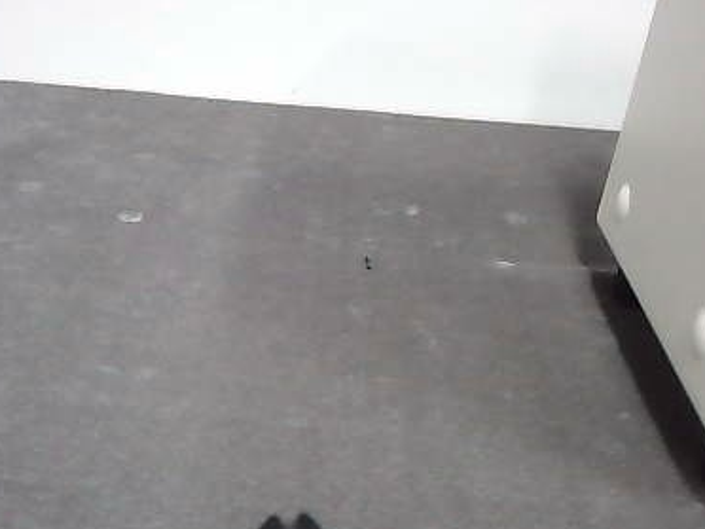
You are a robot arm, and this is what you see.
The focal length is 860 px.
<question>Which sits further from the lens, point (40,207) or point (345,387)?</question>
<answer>point (40,207)</answer>
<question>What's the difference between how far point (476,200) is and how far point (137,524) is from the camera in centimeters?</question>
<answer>29.7</answer>
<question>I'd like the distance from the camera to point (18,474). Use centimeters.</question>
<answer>30.4</answer>
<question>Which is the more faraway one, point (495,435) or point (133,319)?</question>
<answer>point (133,319)</answer>
